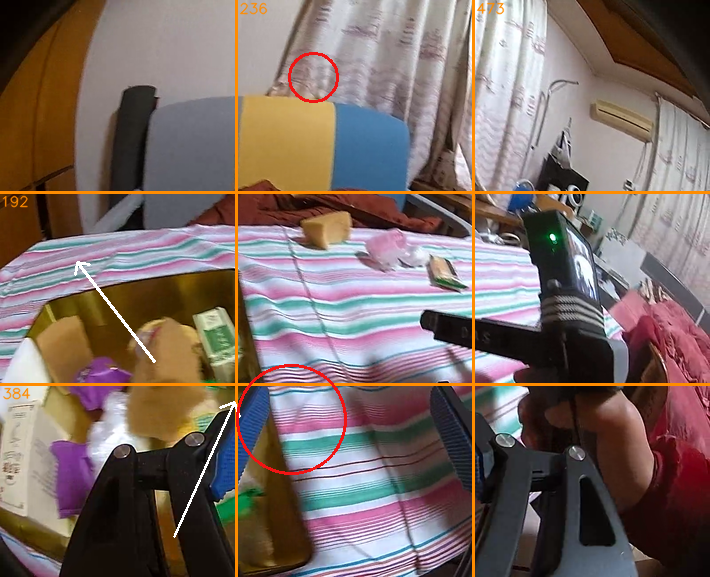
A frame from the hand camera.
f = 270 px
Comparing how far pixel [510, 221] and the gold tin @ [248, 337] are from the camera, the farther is pixel [510, 221].
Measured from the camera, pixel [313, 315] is 32cm away.
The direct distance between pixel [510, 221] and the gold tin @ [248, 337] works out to 152cm.
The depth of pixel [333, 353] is 27cm.
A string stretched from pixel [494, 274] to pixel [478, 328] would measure 48cm.
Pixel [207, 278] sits 27cm from the camera.
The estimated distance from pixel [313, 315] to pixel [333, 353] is 6cm.
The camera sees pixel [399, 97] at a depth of 104cm.
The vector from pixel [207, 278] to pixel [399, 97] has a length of 135cm.
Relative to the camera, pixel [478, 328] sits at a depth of 15cm.
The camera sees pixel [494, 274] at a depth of 55cm.
